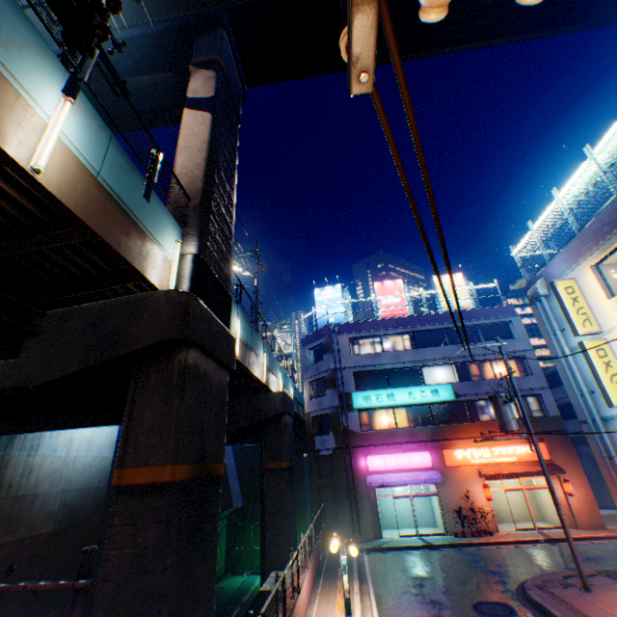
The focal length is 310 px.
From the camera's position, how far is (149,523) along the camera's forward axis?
6430mm

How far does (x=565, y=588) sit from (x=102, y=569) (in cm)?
1581

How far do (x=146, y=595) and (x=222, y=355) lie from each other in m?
5.66

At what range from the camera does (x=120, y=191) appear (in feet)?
23.0

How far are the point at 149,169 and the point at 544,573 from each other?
21289 mm

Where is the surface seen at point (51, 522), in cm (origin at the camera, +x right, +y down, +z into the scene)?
(-1136, 944, 1364)

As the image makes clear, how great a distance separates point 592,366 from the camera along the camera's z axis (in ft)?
38.9

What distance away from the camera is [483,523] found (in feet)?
65.6

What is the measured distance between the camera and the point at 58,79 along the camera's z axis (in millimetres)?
5598

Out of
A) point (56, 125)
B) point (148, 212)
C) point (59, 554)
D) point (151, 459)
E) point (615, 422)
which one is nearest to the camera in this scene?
point (56, 125)

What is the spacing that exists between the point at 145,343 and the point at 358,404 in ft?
64.4

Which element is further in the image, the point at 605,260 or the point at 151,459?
the point at 605,260

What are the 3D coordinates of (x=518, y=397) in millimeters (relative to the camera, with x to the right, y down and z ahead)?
(9818, 4176, 14445)

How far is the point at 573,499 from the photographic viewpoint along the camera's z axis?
66.2 feet

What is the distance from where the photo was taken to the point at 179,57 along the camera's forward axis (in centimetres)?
1593

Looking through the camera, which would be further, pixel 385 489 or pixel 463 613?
pixel 385 489

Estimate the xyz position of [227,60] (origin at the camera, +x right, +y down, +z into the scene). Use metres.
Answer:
(-4.00, -12.18, 15.13)

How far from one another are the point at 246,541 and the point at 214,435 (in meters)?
44.1

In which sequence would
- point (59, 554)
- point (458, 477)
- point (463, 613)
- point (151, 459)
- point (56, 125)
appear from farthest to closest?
point (458, 477) > point (59, 554) > point (463, 613) > point (151, 459) > point (56, 125)

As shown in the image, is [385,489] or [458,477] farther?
[385,489]

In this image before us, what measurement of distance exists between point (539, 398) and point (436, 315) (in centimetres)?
952

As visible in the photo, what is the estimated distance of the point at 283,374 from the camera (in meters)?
25.1

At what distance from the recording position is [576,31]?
17.5m
